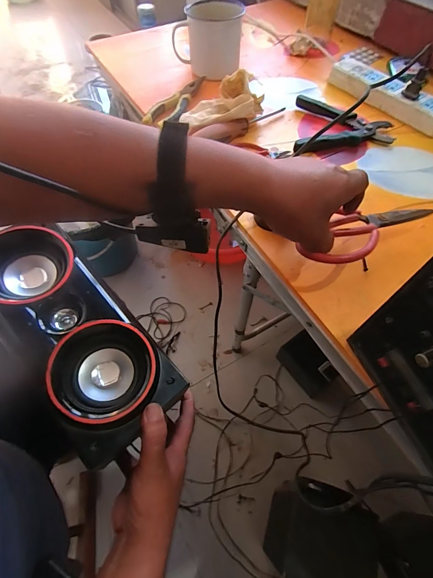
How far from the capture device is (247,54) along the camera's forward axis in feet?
2.153

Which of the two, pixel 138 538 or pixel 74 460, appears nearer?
pixel 138 538

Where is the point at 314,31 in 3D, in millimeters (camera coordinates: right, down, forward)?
(213, -561, 660)

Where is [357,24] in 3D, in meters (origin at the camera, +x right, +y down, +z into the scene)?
(0.303, -0.569, 0.651)

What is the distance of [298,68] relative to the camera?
618 millimetres

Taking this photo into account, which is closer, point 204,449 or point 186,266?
point 204,449

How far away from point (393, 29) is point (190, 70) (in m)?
0.413

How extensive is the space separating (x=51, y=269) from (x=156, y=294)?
0.616 metres

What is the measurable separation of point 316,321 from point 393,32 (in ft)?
2.160

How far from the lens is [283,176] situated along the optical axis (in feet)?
0.835

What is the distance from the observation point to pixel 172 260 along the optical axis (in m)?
1.044

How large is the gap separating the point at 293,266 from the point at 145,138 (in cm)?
22.0

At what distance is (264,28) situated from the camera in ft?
2.322

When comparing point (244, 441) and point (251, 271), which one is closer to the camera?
point (251, 271)

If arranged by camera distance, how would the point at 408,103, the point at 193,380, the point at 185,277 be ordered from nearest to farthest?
the point at 408,103 < the point at 193,380 < the point at 185,277

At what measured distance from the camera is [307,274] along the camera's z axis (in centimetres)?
36.1

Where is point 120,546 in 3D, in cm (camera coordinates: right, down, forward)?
(-8.5, 22.9, 26.9)

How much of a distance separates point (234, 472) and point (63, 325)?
57.8 cm

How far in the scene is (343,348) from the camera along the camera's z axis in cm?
31.6

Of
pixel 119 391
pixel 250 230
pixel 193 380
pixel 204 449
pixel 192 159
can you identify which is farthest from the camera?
pixel 193 380

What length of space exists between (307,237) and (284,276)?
7.8 cm

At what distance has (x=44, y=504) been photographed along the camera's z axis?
31.4 cm

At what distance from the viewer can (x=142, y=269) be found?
1.029 meters
